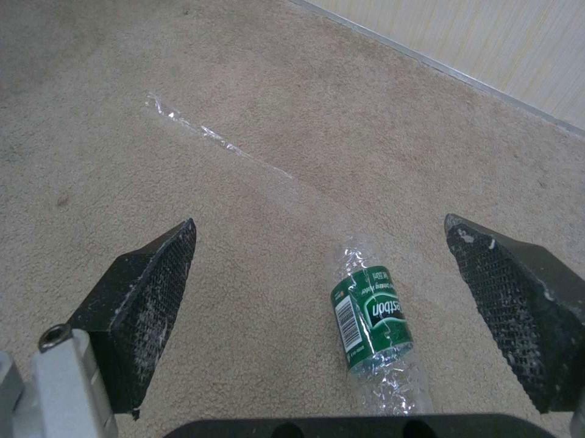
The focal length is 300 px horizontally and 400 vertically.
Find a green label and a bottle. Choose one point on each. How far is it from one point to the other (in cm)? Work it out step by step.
Green label: at (366, 305), depth ≈ 24.6 cm
Bottle: at (387, 371), depth ≈ 23.3 cm
Offset across the image ≈ 3.9 cm
Depth offset = 24.6 − 23.3 = 1.3 cm
Distance = √(offset across the image² + depth offset²) = √(3.9² + 1.3²) = 4.1 cm
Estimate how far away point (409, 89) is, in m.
0.525
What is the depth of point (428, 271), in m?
0.330
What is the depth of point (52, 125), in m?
0.333
